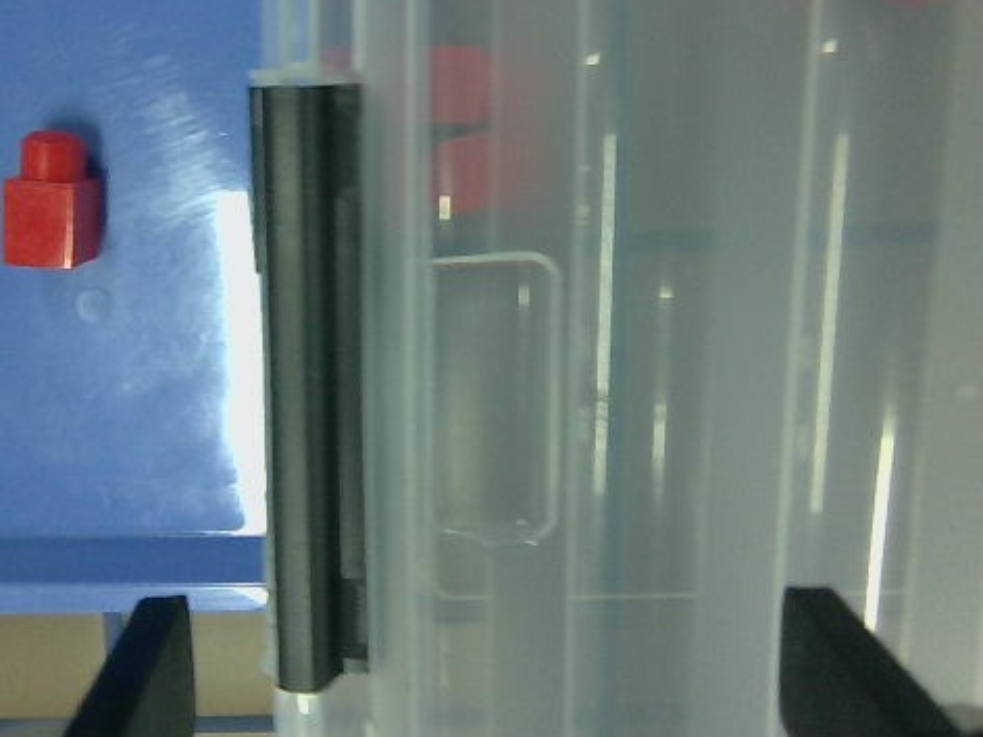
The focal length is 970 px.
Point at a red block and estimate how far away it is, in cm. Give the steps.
Position in the image: (51, 200)
Endpoints: (52, 132), (52, 267)
Apparent size = 267 - 132 = 135 px
Physical size ~ 5.7 cm
Distance from the camera = focal length * physical size / apparent size = 970 * 5.7 / 135 = 41.0 cm
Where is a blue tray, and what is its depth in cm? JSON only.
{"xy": [17, 440], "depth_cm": 45.2}
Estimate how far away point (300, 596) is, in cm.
27.3
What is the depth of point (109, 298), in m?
0.440
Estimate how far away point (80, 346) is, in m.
0.444
